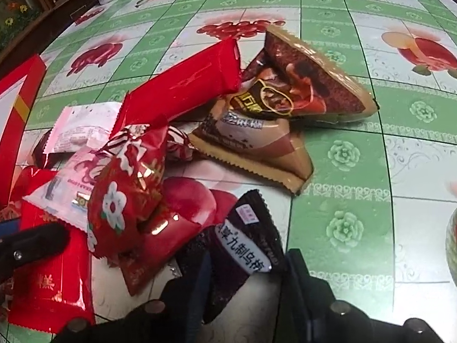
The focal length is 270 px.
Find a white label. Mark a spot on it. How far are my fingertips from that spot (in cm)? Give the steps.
Where the fingertips would meet: pixel (247, 262), depth ~ 12.9 cm
White label: pixel (246, 246), depth ~ 10.7 cm
Ahead = object depth - fingertip depth = 10.7 - 12.9 = -2.2 cm
Right of the fingertips ~ -0.1 cm
Down from the fingertips ~ -1.3 cm
Total distance = sqrt(ahead**2 + right**2 + down**2) = sqrt((-2.2)**2 + (-0.1)**2 + (-1.3)**2) = 2.6 cm
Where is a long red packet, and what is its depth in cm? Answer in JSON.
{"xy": [185, 86], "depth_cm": 15.8}
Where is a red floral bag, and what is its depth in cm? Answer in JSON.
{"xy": [129, 185], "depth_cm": 10.0}
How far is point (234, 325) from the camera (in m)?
0.116
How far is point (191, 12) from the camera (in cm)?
29.0
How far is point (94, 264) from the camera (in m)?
0.140
